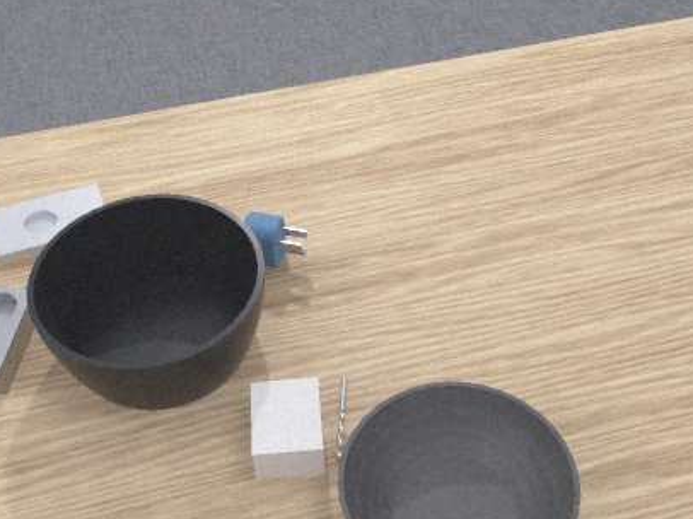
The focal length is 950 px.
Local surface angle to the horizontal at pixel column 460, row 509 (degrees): 0
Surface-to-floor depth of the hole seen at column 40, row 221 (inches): 0.2
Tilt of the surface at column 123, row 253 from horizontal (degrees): 74
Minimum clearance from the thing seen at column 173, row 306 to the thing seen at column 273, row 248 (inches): 0.5
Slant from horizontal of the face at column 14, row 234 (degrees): 1
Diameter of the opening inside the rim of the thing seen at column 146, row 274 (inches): 5.2
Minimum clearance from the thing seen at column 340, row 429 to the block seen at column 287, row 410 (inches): 0.3
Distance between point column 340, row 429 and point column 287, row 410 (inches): 1.5
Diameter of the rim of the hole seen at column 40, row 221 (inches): 0.9
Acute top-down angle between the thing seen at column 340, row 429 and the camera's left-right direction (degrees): 87
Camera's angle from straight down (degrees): 43
